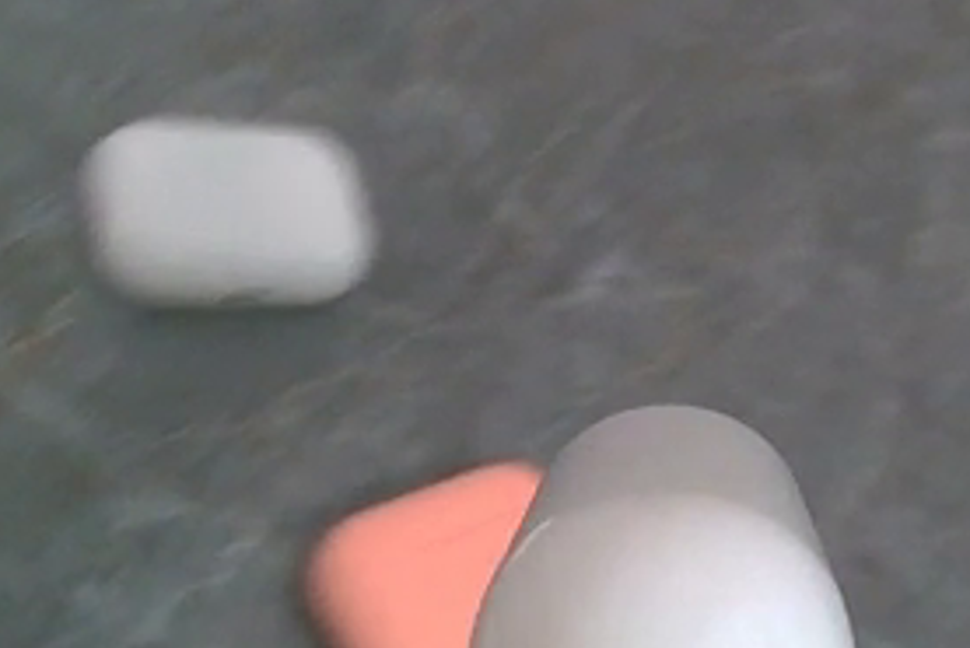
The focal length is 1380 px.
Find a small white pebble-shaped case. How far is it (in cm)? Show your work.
Position in the image: (211, 211)
Endpoints: (85, 211), (365, 211)
Apparent size = 365 − 85 = 280 px
True size ≈ 6.1 cm
Depth = focal length × true size ÷ apparent size = 1380 × 6.1 ÷ 280 = 30.1 cm
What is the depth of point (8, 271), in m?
0.292
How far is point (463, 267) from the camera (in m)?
0.353
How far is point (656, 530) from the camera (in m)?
0.073
